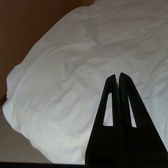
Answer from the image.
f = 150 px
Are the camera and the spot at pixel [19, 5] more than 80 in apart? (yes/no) no
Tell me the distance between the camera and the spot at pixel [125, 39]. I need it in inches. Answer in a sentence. The camera is separated from the spot at pixel [125, 39] by 24.9 in.
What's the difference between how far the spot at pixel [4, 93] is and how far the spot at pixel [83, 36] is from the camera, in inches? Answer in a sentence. Along the optical axis, the spot at pixel [4, 93] is offset behind the spot at pixel [83, 36] by 26.5 in.
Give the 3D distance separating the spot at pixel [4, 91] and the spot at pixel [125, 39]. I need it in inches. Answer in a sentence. A string stretched from the spot at pixel [4, 91] to the spot at pixel [125, 39] would measure 45.0 in.
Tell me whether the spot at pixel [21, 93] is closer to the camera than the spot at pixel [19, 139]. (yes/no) yes
